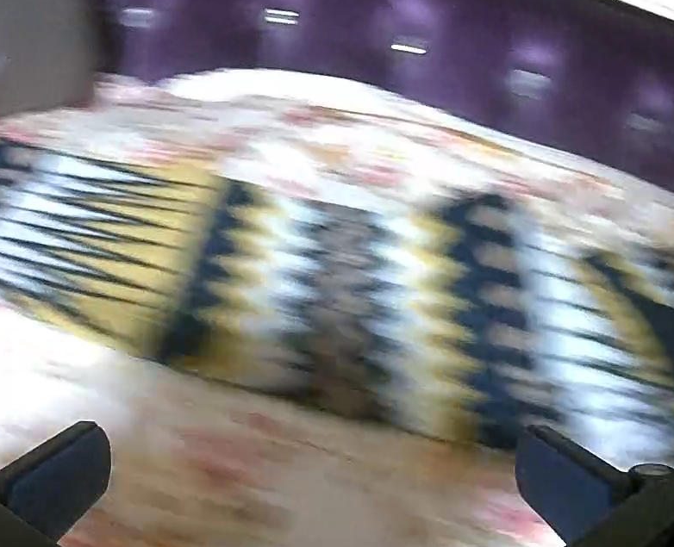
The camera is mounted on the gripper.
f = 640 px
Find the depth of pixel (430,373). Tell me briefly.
Pixel (430,373) appears at a camera distance of 183 mm.
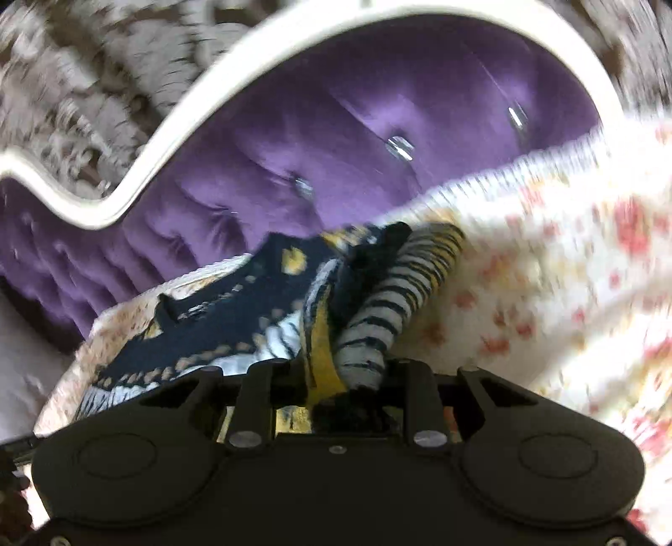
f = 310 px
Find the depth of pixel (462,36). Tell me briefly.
Pixel (462,36) appears at a camera distance of 177 mm.
